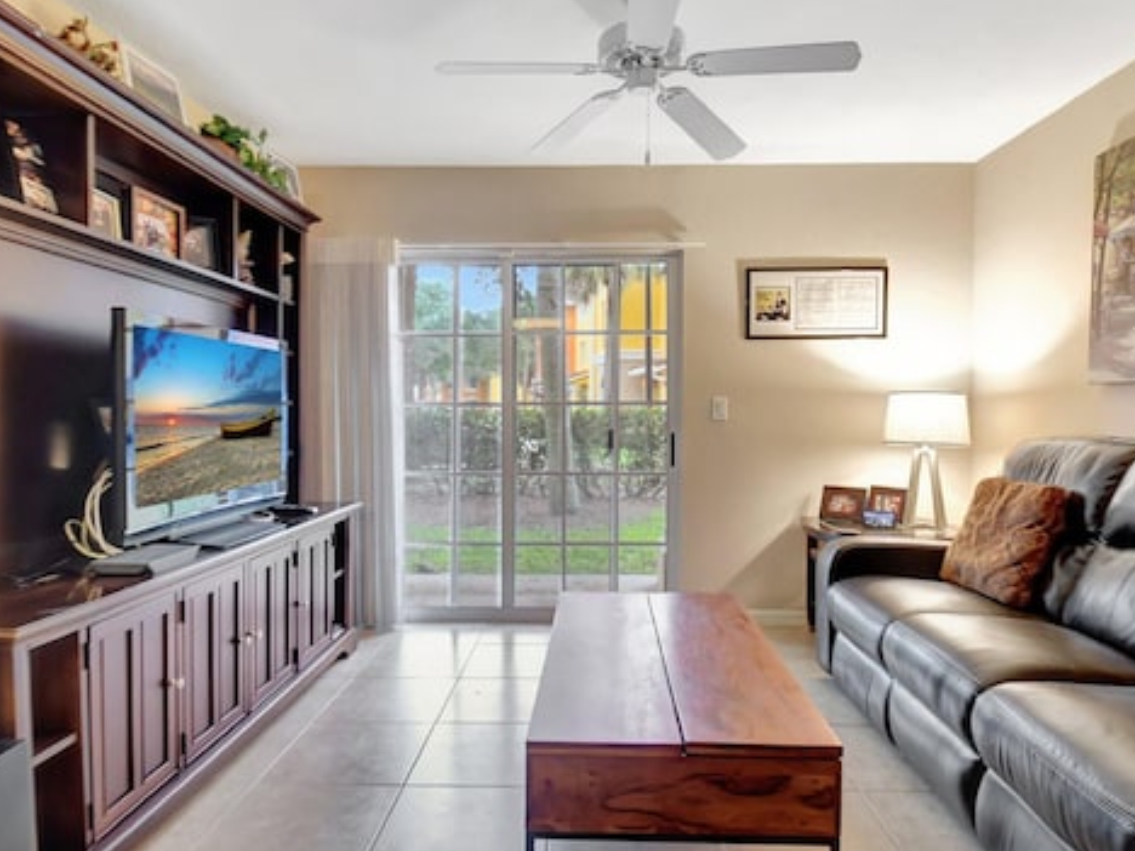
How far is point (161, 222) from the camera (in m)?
2.43
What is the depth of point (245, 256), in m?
3.04
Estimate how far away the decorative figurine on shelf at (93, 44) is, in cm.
205.5
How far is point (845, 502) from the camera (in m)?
3.52
